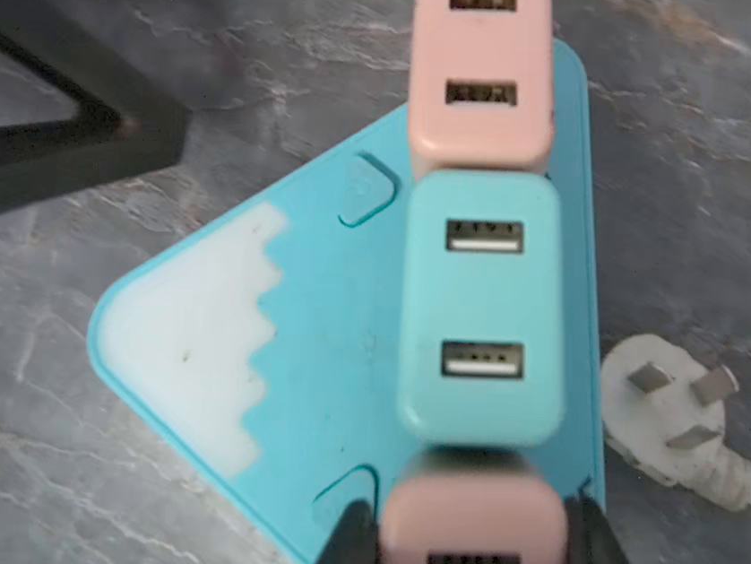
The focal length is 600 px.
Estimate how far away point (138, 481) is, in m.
0.179
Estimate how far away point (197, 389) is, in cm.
13.4
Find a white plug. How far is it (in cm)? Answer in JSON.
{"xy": [664, 394], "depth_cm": 17.2}
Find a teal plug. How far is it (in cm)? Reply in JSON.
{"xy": [479, 326], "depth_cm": 9.3}
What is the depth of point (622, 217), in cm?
18.3
